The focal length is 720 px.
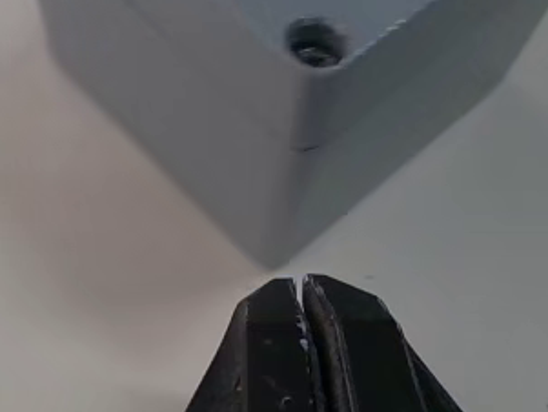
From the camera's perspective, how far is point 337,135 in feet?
0.339

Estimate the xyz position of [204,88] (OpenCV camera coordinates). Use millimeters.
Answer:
(-10, -17, 106)

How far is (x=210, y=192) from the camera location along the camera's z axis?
0.127m

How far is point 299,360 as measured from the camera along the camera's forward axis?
0.072 metres

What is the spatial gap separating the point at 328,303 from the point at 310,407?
1.9 cm

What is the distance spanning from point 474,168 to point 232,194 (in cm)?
5.6

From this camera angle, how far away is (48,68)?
0.146m

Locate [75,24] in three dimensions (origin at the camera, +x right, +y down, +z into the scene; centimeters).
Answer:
(-3.5, -3.2, 12.6)

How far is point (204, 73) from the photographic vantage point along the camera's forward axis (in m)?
0.103

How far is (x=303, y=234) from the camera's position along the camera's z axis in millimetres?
128

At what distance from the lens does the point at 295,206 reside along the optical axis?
0.376 feet

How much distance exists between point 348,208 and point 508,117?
43mm

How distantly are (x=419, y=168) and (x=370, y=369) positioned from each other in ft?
0.274

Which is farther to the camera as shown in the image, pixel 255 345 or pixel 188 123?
pixel 188 123

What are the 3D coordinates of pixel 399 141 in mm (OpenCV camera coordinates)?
(22, -11, 131)

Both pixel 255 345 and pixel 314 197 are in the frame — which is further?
pixel 314 197

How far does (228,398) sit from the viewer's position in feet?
0.225

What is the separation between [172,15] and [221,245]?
48 millimetres

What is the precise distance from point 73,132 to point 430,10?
2.98 inches

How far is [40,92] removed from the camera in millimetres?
144
